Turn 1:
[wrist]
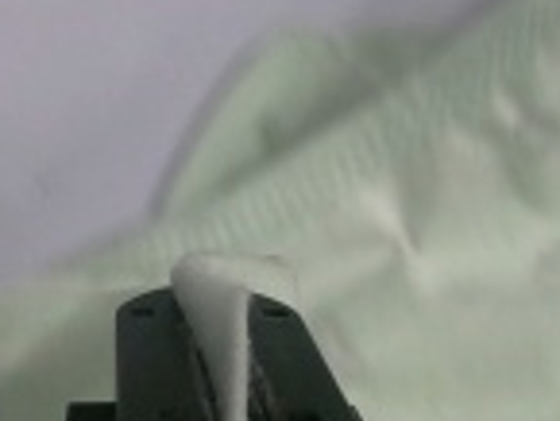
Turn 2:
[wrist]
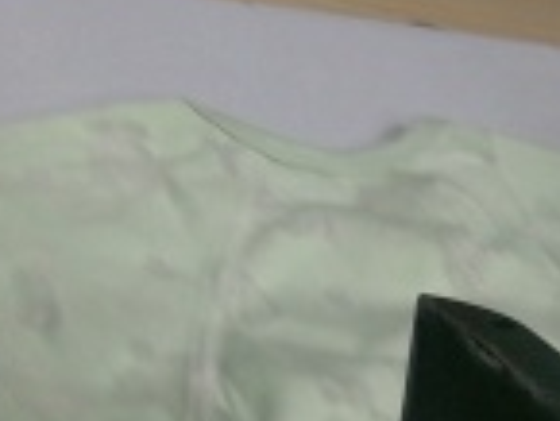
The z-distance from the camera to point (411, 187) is 30 cm.
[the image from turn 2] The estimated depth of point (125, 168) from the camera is 23 cm.
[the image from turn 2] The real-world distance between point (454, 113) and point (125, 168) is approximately 17 cm.
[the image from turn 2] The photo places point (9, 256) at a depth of 19 cm.
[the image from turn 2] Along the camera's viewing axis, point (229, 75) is 29 cm out.
